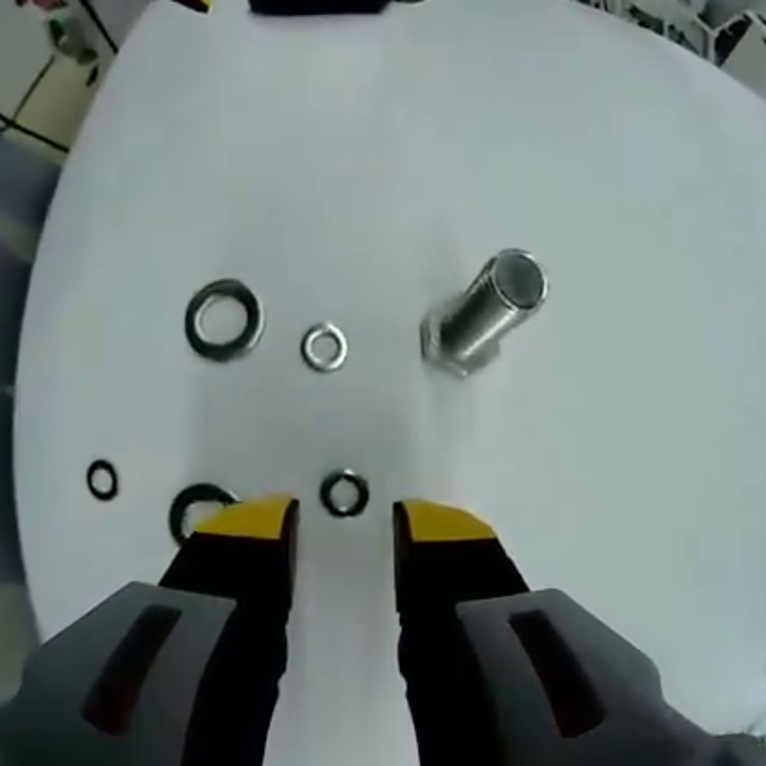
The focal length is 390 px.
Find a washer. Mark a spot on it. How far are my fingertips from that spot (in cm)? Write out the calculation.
Where the fingertips would meet: at (339, 512), depth ≈ 12.5 cm
Washer: at (324, 332), depth ≈ 15.9 cm
Ahead = object depth - fingertip depth = 15.9 - 12.5 = 3.4 cm
Right of the fingertips ≈ -0.5 cm
Down from the fingertips ≈ -6.2 cm
Straight-line distance = sqrt(ahead^2 + right^2 + down^2) = sqrt(3.4^2 + (-0.5)^2 + (-6.2)^2) = 7.1 cm
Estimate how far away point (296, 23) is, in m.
0.224
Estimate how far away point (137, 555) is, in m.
0.136
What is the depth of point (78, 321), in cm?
16.7
